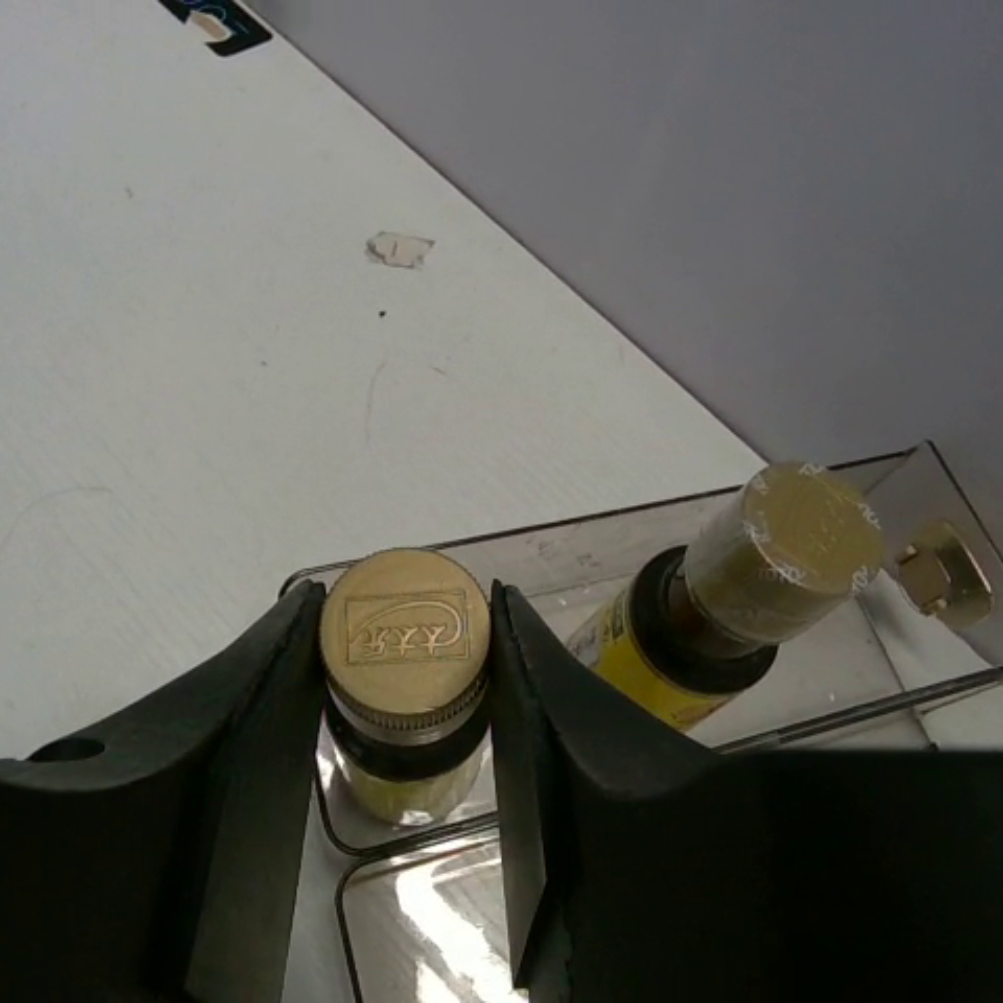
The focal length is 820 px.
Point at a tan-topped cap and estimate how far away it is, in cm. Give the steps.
Location: (404, 615)
Edge pixels: (405, 550), (405, 726)
Apparent size = 726 - 550 = 176 px
Physical size ≈ 2.8 cm
Depth = focal length · physical size / apparent size = 820 · 2.8 / 176 = 13.0 cm
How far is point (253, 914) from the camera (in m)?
0.09
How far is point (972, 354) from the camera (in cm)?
26.2
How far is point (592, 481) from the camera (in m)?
0.33
